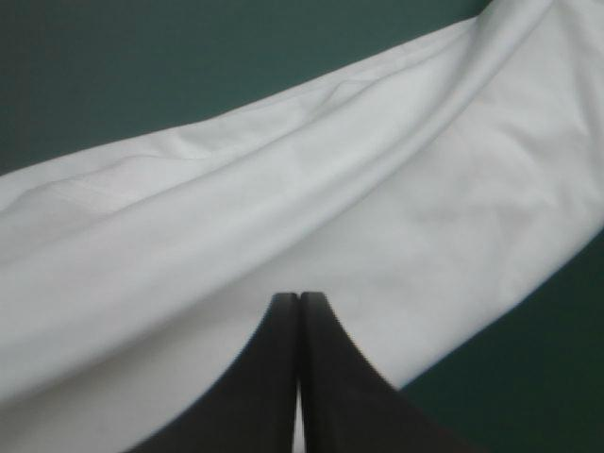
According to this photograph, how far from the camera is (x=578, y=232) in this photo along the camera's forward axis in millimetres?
273

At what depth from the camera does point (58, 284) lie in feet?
0.578

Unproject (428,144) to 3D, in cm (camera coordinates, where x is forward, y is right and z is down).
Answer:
(24.8, 6.9, -3.1)

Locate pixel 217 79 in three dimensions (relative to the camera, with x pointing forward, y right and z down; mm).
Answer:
(218, -37, -58)

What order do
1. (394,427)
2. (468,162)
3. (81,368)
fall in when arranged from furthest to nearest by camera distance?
(468,162), (81,368), (394,427)

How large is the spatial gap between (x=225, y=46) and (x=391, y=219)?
116 mm

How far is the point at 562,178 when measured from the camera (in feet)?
0.912

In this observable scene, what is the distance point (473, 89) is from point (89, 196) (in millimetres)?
202

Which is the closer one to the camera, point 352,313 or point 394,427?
point 394,427

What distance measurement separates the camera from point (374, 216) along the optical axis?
231 mm

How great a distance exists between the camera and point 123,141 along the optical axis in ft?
0.645

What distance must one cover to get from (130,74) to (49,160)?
0.166 feet

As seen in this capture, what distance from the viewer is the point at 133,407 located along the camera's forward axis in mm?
182

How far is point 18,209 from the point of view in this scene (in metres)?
0.176

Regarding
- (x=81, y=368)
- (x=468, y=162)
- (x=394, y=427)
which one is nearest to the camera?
(x=394, y=427)

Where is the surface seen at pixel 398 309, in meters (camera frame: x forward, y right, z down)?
(0.227, 0.049, 0.051)

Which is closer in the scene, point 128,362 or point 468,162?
point 128,362

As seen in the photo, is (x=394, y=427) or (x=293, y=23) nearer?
(x=394, y=427)

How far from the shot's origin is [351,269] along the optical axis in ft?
0.730

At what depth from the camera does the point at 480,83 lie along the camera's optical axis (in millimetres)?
260

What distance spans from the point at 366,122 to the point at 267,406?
0.182m

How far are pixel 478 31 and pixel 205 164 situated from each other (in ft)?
0.582

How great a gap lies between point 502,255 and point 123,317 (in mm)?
192
